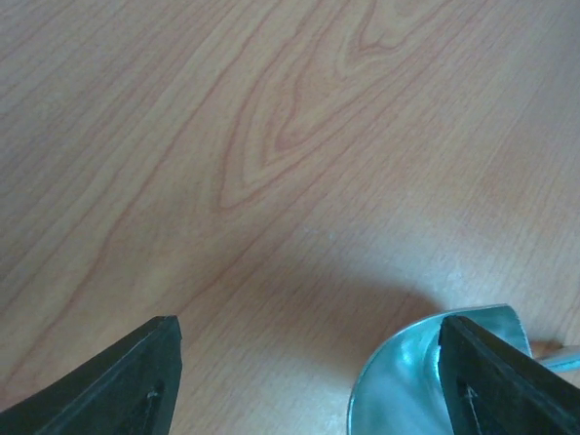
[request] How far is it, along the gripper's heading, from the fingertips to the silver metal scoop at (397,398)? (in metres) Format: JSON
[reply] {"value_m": 0.033}
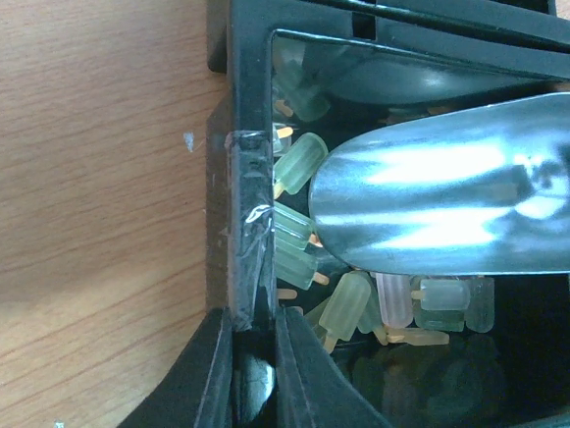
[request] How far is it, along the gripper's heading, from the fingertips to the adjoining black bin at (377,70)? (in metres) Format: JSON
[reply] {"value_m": 0.051}
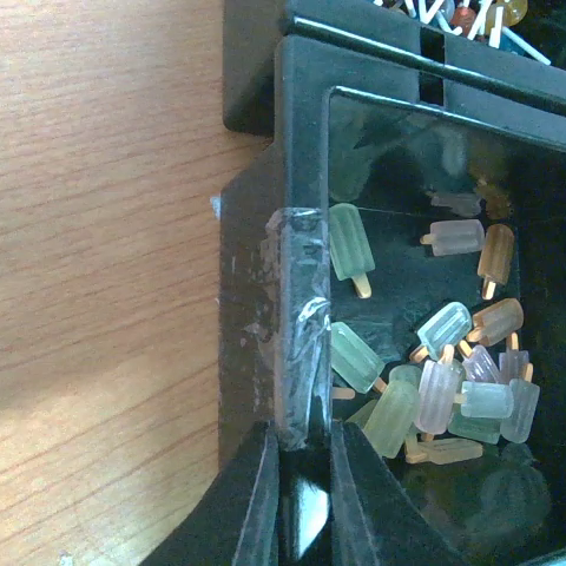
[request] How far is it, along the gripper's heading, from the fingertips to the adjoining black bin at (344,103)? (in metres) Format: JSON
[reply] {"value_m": 0.031}
